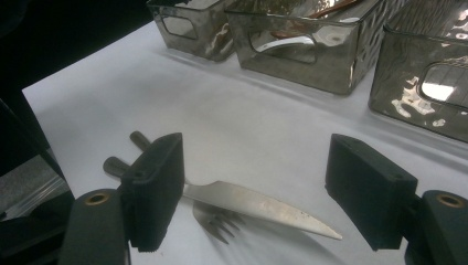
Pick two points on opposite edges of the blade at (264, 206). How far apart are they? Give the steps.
Real size ≈ 1.5 cm
Edge pixels: (261, 218), (268, 197)
Size in the image = sqrt((268 - 261)^2 + (218 - 197)^2) = 22 px
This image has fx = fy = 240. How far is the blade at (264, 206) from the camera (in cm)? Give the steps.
Distance from the camera = focal length * real size / size in the image = 240 * 1.5 / 22 = 16.4 cm
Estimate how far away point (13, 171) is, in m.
1.356
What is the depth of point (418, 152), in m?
0.184
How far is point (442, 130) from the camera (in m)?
0.182
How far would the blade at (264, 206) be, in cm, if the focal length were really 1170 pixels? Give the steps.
Distance from the camera = focal length * real size / size in the image = 1170 * 1.5 / 22 = 79.8 cm
